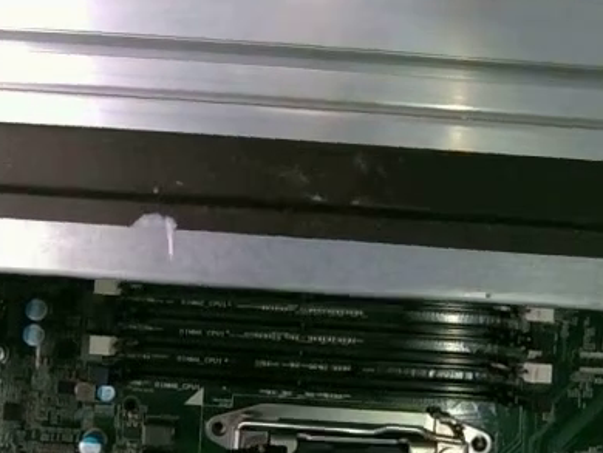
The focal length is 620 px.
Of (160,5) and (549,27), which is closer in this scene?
(160,5)

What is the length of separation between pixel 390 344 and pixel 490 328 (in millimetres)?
36

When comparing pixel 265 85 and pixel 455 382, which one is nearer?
pixel 455 382

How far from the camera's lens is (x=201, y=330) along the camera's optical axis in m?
0.218

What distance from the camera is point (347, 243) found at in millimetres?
77

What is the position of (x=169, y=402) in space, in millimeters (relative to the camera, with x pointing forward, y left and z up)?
(216, 48, -64)

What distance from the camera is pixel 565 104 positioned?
275 mm

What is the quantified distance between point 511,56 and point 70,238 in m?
0.239

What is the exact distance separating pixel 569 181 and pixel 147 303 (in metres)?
0.164

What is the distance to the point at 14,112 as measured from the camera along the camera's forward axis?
0.801ft

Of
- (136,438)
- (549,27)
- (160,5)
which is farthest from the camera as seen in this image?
(549,27)

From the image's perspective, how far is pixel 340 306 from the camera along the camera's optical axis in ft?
0.738

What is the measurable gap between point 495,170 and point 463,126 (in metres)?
0.199

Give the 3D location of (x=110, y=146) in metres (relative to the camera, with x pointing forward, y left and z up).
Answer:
(0.073, 0.023, 0.010)

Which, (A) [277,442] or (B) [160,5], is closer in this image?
(A) [277,442]

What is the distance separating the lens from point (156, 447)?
8.37 inches

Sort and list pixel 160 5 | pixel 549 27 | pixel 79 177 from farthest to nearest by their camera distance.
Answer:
pixel 549 27 → pixel 160 5 → pixel 79 177

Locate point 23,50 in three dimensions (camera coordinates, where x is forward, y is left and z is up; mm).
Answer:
(244, 115, 74)

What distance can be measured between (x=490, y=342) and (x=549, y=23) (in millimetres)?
138

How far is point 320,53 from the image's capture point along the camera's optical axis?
259mm

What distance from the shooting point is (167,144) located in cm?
7.4

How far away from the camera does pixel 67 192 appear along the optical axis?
7.3cm
